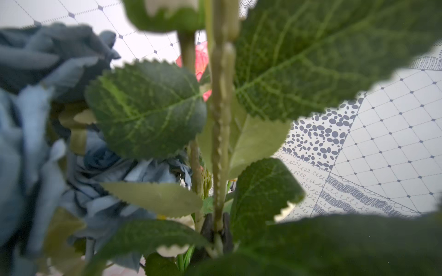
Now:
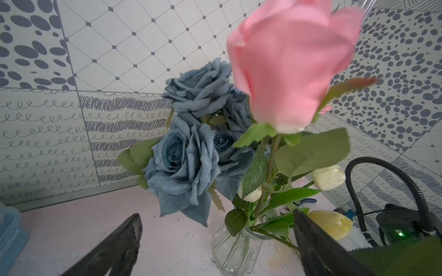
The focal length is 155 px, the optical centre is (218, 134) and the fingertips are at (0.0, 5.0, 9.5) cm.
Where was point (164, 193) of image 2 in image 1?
out of view
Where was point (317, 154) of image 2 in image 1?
[248, 123]
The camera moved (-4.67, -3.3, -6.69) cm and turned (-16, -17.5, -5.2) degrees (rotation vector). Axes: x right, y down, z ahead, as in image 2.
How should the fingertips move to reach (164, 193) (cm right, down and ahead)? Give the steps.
Same point in image 1: out of view, so can't triangulate
Depth by eye ≈ 13.0 cm
Right of the camera ≈ -4.5 cm
Down from the camera ≈ 4.7 cm
Offset = (right, down, depth) - fingertips = (-4.5, 4.7, 13.0) - (0.0, 5.0, 9.5) = (-4.5, -0.3, 3.5) cm
Between the fingers? no
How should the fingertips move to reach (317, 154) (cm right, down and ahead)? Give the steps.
Same point in image 1: (248, 123)
Lens distortion: small
Without the rotation = (248, 123) rotated by (16, 17.5, 5.2) degrees = (309, 79)
Disparity in y = 79 - 154 = -75 px
Pixels from centre = 79 - 134 = -55 px
Depth = (focal length · move down - pixels from centre · move ahead) / disparity = (155 · (-3.3) - (-55) · (-6.69)) / (-75) = (-511.5 - 367.95) / (-75) = -879.45 / (-75) = 11.7 cm
Right of the camera = (x - centre x) · depth / focal length = (317 - 218) · 11.7 / 155 = 7.5 cm
Down from the camera = (y - centre y) · depth / focal length = (154 - 134) · 11.7 / 155 = 1.5 cm
Offset = (right, down, depth) - fingertips = (7.5, 1.5, 11.7) - (0.0, 5.0, 9.5) = (7.5, -3.5, 2.2) cm
Between the fingers? no
